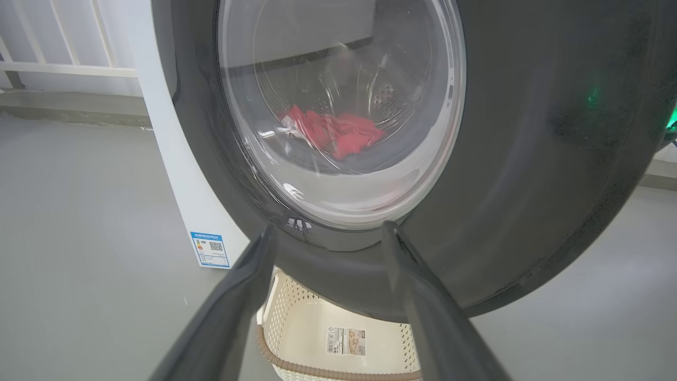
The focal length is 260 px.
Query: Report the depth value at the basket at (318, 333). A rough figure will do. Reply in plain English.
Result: The basket at (318, 333) lies at roughly 54 cm from the camera.
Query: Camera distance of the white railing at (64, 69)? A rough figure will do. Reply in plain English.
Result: The distance between the lens and the white railing at (64, 69) is 103 cm.
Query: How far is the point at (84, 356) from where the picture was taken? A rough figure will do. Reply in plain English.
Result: Seen from the camera, the point at (84, 356) lies at a depth of 43 cm.
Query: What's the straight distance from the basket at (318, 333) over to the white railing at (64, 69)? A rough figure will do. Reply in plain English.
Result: The direct distance between the basket at (318, 333) and the white railing at (64, 69) works out to 150 cm.
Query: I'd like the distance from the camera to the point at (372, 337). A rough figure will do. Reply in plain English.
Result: The camera sees the point at (372, 337) at a depth of 55 cm.
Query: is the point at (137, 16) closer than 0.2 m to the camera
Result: No.
